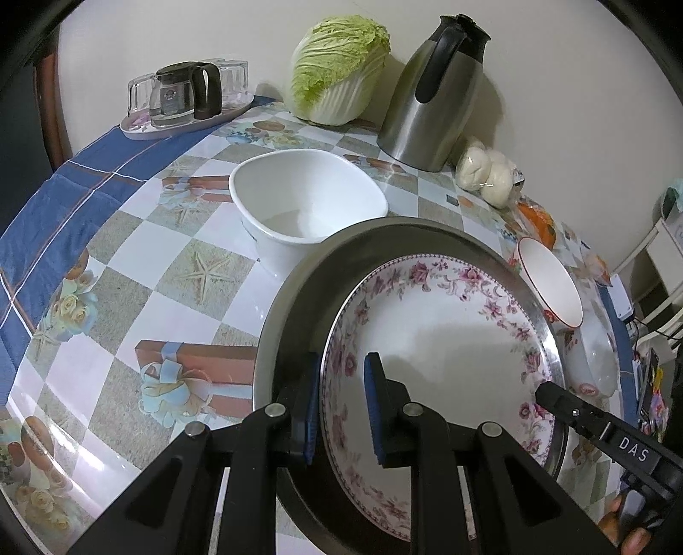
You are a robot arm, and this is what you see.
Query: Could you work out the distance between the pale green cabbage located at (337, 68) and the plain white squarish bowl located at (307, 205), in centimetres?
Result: 23.6 centimetres
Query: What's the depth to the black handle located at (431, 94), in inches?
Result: 9.4 inches
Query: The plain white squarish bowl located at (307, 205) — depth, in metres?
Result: 0.244 metres
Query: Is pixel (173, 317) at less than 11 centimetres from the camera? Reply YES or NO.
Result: NO
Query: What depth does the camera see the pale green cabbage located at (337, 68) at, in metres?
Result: 0.270 metres
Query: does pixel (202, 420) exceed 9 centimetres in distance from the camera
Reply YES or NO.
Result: YES
